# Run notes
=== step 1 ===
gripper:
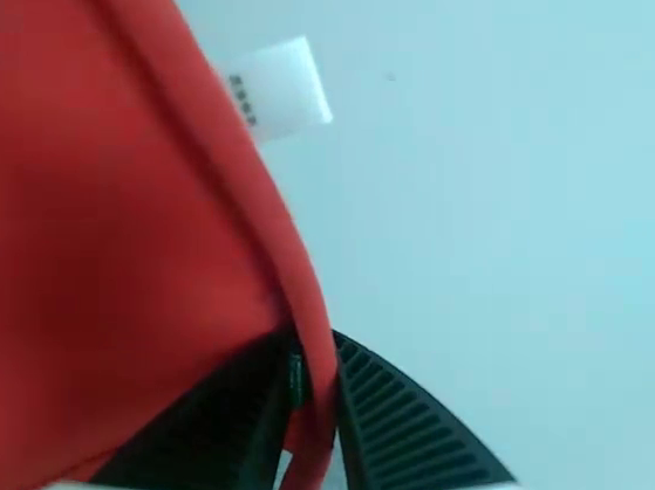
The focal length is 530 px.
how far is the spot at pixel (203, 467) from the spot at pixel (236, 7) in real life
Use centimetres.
22.7
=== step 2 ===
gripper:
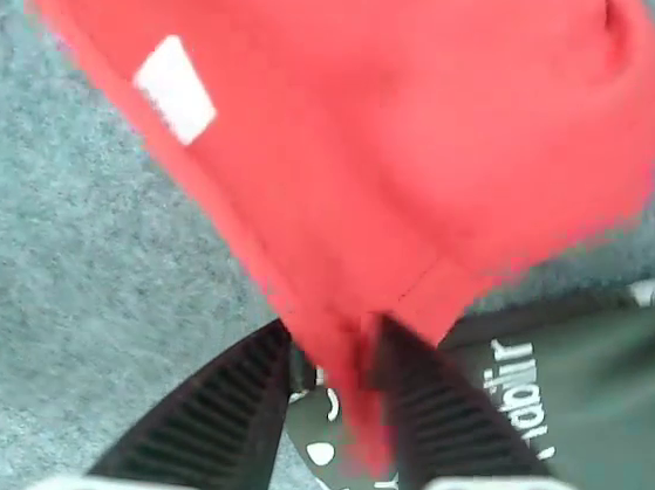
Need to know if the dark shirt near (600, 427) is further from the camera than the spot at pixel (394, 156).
Yes.
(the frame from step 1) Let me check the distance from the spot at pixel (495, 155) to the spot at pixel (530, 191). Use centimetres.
2.9
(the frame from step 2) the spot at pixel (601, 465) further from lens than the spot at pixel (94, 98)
Yes.
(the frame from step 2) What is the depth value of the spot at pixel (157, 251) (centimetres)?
19.7
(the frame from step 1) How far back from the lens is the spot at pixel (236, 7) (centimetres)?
25.4
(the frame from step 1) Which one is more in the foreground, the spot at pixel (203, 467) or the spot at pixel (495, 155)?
spot at pixel (203, 467)
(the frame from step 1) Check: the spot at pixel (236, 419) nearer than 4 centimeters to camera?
No.
